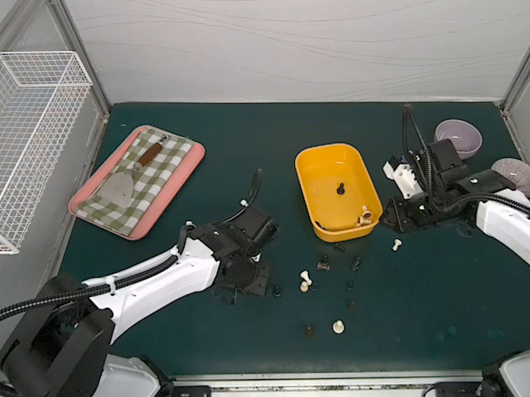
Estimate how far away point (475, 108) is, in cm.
124.9
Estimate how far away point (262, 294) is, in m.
0.76
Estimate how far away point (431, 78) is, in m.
1.21
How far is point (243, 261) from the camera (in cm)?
63.7
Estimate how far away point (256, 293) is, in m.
0.77
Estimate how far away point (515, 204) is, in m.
0.55
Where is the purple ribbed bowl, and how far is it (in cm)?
(523, 177), 104.5 cm
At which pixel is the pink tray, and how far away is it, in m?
(193, 158), 1.109 m
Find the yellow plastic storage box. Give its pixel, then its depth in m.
(342, 200), 1.042 m
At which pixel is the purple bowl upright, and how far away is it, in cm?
(465, 139), 112.0 cm
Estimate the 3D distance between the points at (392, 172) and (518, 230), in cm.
29.2
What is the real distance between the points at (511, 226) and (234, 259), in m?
0.38
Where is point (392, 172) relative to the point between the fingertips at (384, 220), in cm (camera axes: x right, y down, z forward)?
0.5, -10.0, -4.7
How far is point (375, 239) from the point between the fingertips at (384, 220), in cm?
12.0
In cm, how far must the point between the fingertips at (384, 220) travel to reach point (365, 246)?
12.5
